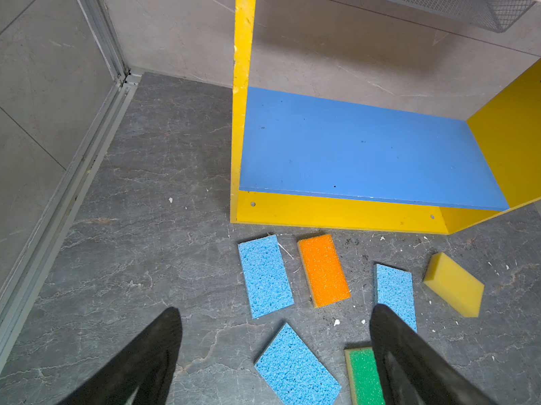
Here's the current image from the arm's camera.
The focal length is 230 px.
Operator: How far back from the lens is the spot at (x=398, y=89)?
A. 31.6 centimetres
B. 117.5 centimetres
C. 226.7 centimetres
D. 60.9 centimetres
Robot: D
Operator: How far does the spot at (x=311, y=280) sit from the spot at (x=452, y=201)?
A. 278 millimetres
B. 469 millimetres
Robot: A
